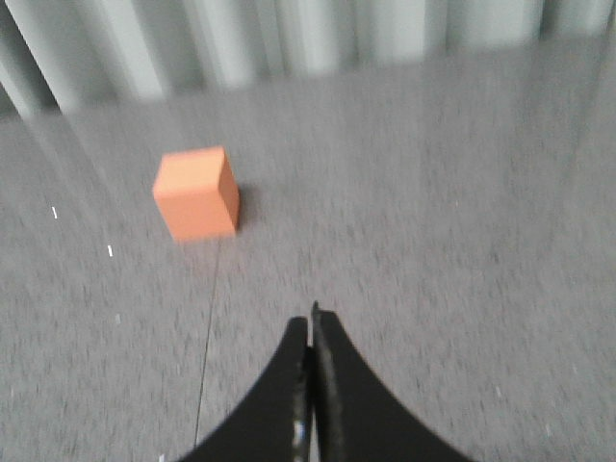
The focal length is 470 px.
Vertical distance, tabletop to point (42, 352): 0.00 m.
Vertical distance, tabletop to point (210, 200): 0.04 m.
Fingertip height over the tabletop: 0.20 m.
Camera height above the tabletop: 0.30 m.
